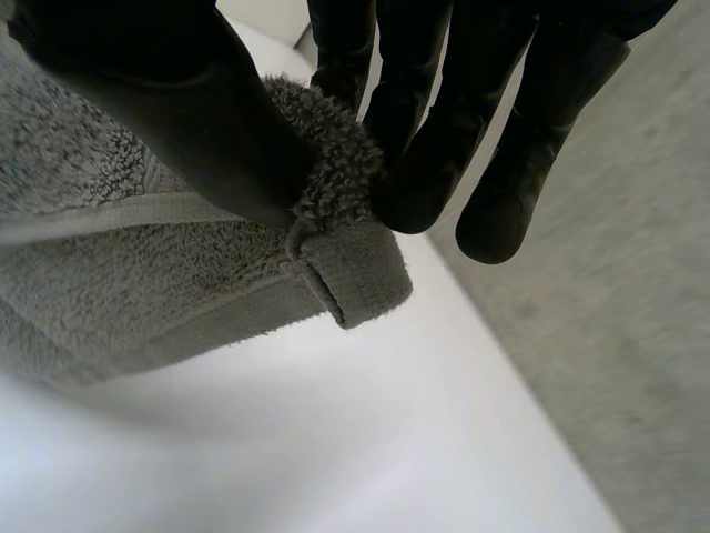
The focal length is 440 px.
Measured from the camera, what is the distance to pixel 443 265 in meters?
0.770

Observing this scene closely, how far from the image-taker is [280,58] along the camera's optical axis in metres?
0.908

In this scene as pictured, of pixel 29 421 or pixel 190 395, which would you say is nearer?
pixel 29 421

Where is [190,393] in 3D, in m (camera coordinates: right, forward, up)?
(-0.120, 0.326, -0.098)

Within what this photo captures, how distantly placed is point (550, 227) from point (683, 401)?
285 mm

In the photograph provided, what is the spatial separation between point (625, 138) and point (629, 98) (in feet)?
0.176

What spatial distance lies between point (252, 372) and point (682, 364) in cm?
54.7

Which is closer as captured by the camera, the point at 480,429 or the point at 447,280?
the point at 480,429

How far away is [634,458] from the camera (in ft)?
1.952

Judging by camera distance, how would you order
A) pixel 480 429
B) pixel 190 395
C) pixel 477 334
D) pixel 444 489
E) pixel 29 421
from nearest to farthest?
pixel 29 421 < pixel 190 395 < pixel 444 489 < pixel 480 429 < pixel 477 334

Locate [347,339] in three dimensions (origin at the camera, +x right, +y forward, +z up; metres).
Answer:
(-0.004, 0.476, -0.083)

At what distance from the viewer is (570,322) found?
648 millimetres

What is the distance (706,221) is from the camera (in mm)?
542

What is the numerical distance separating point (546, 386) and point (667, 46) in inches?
19.62

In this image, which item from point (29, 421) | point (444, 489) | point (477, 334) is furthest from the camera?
point (477, 334)

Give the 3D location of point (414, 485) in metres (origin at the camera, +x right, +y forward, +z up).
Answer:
(0.059, 0.407, -0.209)

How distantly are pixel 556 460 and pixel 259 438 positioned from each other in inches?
18.58

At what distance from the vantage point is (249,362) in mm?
377

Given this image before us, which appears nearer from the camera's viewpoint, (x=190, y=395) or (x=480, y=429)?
(x=190, y=395)

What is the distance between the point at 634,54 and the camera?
0.586 meters

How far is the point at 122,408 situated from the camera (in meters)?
0.288

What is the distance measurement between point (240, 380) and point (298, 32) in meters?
0.881

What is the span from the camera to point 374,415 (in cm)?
43.1
